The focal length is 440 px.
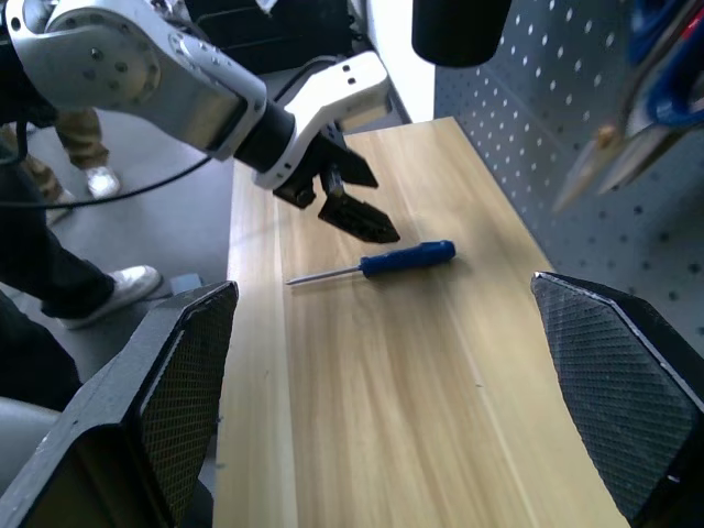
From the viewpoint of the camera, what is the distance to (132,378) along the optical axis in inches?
2.46

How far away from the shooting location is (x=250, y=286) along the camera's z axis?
1.349ft

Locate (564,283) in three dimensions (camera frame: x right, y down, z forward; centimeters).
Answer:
(4.6, 0.4, 9.0)

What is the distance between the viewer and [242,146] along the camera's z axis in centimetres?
31.4

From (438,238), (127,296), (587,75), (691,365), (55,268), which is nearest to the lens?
(691,365)

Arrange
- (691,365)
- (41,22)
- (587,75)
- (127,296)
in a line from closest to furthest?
(691,365), (41,22), (587,75), (127,296)

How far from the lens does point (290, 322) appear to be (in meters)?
0.376

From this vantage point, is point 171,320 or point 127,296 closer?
point 171,320

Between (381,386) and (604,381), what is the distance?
0.850 feet

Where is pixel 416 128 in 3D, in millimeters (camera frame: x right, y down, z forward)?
(94, -180, 576)

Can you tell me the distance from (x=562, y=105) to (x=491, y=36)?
0.265 feet

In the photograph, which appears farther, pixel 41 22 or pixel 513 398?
pixel 513 398

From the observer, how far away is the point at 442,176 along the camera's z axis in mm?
496

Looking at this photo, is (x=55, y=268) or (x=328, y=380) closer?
(x=328, y=380)

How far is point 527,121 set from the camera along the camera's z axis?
37.9cm

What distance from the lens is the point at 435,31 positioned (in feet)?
0.925

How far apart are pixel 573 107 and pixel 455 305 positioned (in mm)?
173

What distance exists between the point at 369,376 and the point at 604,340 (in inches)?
10.52

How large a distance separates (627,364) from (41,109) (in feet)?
1.062

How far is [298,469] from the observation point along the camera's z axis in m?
0.290

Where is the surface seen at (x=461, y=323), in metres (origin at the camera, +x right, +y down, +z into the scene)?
(0.095, 0.049, 0.355)

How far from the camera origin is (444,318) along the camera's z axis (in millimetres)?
360
